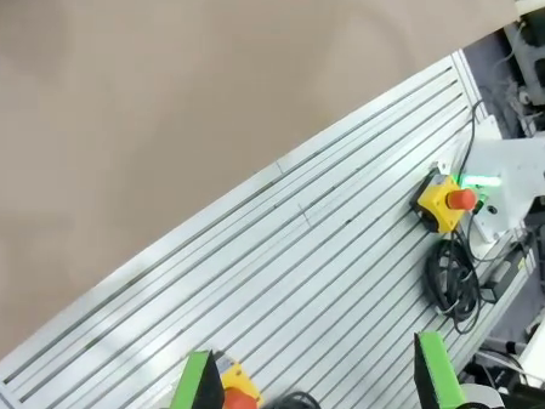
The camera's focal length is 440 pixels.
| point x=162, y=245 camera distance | 54.6 centimeters |
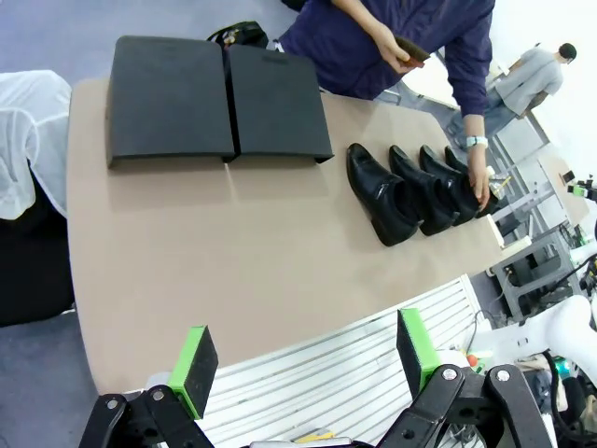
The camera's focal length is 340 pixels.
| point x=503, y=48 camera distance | 311.0 centimeters |
